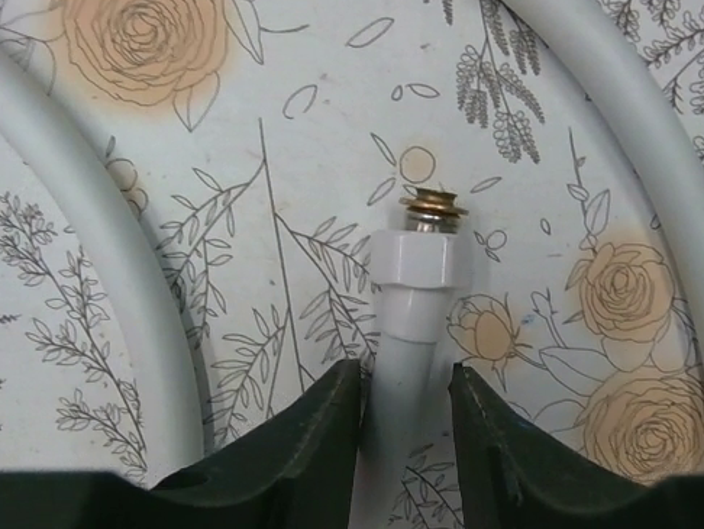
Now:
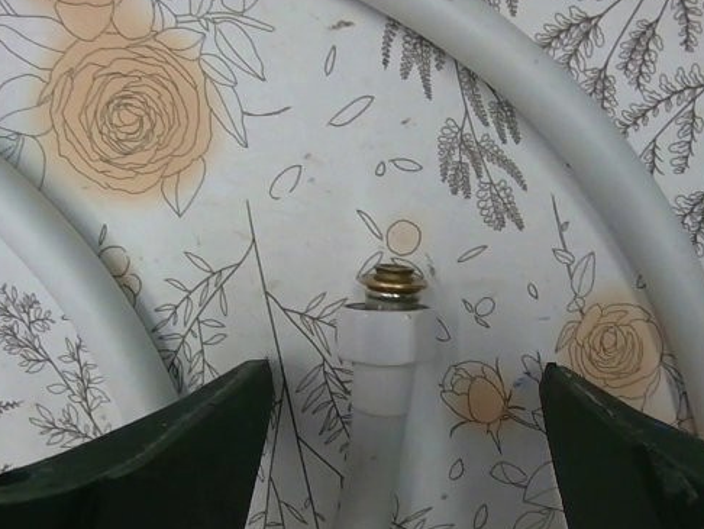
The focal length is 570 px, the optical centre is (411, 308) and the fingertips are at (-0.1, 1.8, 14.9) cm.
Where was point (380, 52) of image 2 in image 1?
out of view
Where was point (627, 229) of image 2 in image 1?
[645, 164]
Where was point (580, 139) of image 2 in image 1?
[602, 68]
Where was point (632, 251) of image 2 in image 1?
[650, 190]
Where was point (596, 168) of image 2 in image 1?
[616, 99]
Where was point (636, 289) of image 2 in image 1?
[650, 229]
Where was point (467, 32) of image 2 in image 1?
out of view
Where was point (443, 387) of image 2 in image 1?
[451, 321]
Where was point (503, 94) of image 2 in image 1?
[527, 23]
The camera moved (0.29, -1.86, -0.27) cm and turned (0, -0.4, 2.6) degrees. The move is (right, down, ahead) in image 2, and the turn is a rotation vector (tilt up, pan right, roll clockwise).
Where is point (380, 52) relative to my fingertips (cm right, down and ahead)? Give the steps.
Match in image 1: out of view, so can't triangulate
Estimated depth ≈ 14.4 cm
Right of the camera = (x - centre x) × depth / focal length = (380 - 411) × 14.4 / 570 = -0.8 cm
Down from the camera = (y - centre y) × depth / focal length = (52 - 308) × 14.4 / 570 = -6.5 cm
Offset = (right, down, depth) - fingertips = (-0.8, -6.5, 14.4) - (-0.1, 1.8, 14.9) = (-0.7, -8.3, -0.5) cm
If I closed now, would that point be between the fingertips? no
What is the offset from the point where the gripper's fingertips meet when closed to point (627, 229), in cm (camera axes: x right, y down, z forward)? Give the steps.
Match in image 1: (645, 164)
Lens distortion: small
With the camera's turn undone = (645, 164) rotated by (0, 0.4, -2.6) degrees = (643, 153)
Shift in y = 153 - 229 = -76 px
Pixels from centre = 153 - 308 = -155 px
Depth = (focal length × move down - pixels from centre × move ahead) / shift = (570 × (-1.86) - (-155) × (-0.27)) / (-76) = (-1060.2 - 41.85) / (-76) = -1102.05 / (-76) = 14.5 cm
Right of the camera = (x - centre x) × depth / focal length = (627 - 411) × 14.5 / 570 = 5.5 cm
Down from the camera = (y - centre y) × depth / focal length = (229 - 308) × 14.5 / 570 = -2.0 cm
Offset = (right, down, depth) - fingertips = (5.5, -2.0, 14.5) - (-0.1, 1.8, 14.9) = (5.6, -3.8, -0.4) cm
If I closed now, would that point be between the fingertips? no
